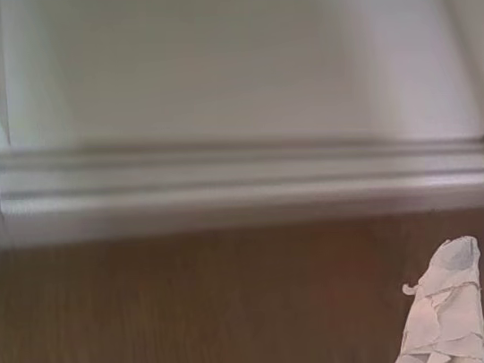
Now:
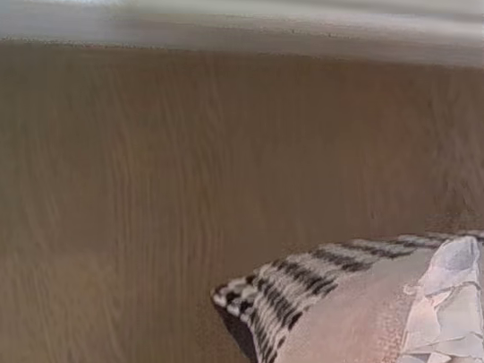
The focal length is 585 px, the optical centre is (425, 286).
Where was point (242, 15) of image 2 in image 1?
[227, 200]
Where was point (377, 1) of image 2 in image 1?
[331, 175]
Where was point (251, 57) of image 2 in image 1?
[238, 230]
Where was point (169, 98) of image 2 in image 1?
[175, 268]
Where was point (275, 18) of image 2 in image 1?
[252, 199]
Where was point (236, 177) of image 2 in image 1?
[231, 320]
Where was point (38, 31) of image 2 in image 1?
[76, 234]
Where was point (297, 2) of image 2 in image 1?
[269, 185]
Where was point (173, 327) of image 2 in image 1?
out of view
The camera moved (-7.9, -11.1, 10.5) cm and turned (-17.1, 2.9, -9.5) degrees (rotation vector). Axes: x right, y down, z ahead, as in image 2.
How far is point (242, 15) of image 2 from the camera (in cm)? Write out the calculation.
In image 1: (227, 200)
Lens distortion: small
With the camera's turn undone = (227, 200) rotated by (17.1, -2.9, 9.5) degrees = (205, -36)
Parallax in y = -36 - 15 = -51 px
Pixels from centre = -36 - 286 = -322 px
Depth = (focal length * move down - pixels from centre * move ahead) / parallax = (585 * (-11.1) - (-322) * 10.5) / (-51) = (-6493.5 - (-3381)) / (-51) = -3112.5 / (-51) = 61.0 cm
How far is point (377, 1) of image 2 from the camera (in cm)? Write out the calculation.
In image 1: (331, 175)
Lens distortion: small
With the camera's turn undone = (331, 175) rotated by (17.1, -2.9, 9.5) degrees = (325, -44)
Parallax in x = 325 - 377 = -52 px
Pixels from centre = 325 - 425 = -100 px
Depth = (focal length * move right - pixels from centre * move ahead) / parallax = (585 * (-7.9) - (-100) * 10.5) / (-52) = (-4621.5 - (-1050)) / (-52) = -3571.5 / (-52) = 68.7 cm
